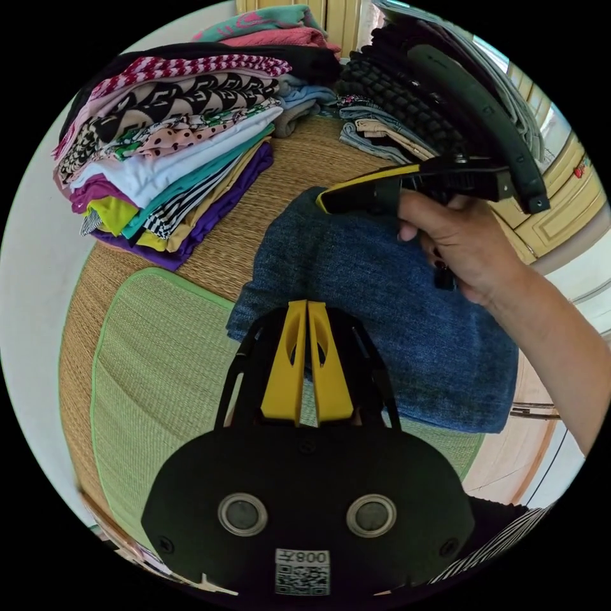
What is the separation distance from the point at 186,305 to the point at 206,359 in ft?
0.400

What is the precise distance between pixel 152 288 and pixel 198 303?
0.154m

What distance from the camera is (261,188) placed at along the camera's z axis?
0.398m

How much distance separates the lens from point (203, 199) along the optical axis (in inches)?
12.03

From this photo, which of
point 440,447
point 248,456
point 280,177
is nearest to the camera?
point 248,456

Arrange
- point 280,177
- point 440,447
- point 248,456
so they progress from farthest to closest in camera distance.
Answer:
point 280,177, point 440,447, point 248,456

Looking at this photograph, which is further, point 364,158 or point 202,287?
point 364,158

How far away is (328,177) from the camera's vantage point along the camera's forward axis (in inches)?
16.11

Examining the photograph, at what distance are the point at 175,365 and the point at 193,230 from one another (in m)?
0.292

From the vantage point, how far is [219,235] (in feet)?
1.195

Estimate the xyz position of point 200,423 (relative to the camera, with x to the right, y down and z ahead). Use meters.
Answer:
(-0.209, 0.218, 0.273)

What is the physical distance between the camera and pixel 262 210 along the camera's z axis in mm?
379

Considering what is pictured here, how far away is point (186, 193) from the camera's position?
25.7 cm

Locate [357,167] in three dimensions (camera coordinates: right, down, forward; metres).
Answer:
(0.150, -0.432, 0.424)

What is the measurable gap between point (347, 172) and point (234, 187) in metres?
0.315

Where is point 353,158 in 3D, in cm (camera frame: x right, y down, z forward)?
(14.6, -48.5, 43.5)

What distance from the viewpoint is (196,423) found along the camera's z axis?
272 mm

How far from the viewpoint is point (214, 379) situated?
0.966 ft

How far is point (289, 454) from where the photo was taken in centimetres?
4.5

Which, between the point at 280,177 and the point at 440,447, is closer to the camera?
the point at 440,447

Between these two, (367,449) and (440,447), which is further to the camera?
(440,447)

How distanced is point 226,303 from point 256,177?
0.363 m

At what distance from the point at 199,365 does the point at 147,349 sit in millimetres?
150
